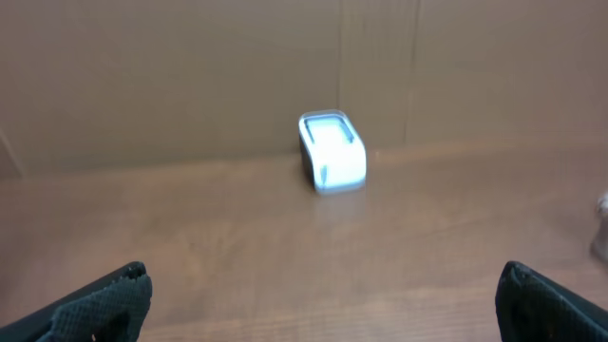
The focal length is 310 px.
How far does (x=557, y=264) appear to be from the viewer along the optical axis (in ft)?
1.114

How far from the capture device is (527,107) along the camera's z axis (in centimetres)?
66.6

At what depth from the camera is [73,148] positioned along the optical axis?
60.6cm

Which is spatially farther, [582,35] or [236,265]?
[582,35]

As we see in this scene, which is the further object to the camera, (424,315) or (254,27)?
(254,27)

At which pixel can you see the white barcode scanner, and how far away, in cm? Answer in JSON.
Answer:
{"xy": [332, 151], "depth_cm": 48.6}

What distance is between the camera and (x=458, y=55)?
0.596 meters

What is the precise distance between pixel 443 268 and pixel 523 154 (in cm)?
40.5

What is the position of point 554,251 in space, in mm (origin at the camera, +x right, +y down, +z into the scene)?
(294, 93, 359)

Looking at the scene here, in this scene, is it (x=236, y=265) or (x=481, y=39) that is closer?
(x=236, y=265)

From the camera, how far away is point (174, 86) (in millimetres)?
569

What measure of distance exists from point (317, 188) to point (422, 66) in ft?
1.072

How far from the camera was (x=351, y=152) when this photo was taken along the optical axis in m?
0.489

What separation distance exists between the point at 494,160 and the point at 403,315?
42.4 cm

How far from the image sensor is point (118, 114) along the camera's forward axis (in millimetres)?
583

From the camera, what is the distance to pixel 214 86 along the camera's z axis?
0.575m

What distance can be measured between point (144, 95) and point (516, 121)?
2.538 feet

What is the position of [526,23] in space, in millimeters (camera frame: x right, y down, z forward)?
(425, -285, 585)
